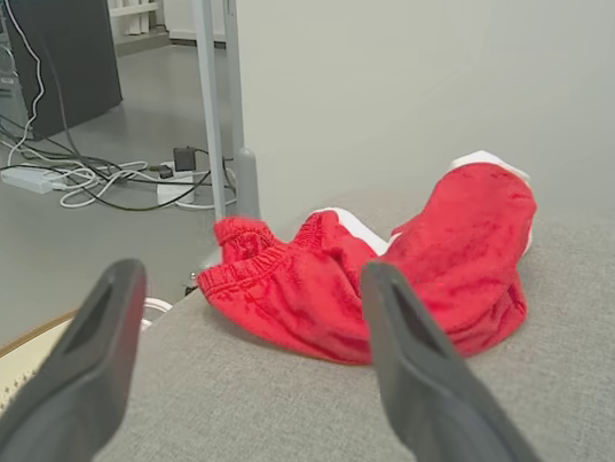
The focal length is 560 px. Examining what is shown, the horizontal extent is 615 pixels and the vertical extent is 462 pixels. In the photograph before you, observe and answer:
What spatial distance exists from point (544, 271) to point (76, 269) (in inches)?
40.33

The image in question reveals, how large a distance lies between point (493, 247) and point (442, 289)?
0.043 meters

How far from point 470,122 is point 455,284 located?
1.799 ft

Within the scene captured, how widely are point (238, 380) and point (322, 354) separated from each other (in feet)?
0.161

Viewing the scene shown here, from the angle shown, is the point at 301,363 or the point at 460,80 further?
the point at 460,80

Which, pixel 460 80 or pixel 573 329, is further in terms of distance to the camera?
pixel 460 80

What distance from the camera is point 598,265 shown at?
1.310 ft

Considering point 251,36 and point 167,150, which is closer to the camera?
point 251,36

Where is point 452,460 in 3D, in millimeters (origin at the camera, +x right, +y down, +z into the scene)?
(18, 28, 68)

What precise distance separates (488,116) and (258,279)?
0.547 m

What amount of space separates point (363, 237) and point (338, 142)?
54.8cm

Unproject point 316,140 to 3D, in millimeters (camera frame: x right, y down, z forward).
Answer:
(17, -155, 964)

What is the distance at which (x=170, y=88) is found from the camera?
93.03 inches

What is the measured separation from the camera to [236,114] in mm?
1036

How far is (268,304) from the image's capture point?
1.128ft

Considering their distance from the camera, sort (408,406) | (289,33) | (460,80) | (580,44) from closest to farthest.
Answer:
(408,406), (580,44), (460,80), (289,33)

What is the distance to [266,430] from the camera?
0.277 m

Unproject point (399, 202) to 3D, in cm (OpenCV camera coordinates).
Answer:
(8.3, -2.6, 51.6)

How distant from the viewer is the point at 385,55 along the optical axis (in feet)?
2.741

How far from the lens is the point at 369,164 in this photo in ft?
3.047

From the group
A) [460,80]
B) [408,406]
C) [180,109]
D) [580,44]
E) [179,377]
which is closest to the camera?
[408,406]

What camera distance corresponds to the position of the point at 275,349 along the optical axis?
0.333m

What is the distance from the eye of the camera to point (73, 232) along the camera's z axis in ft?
4.341
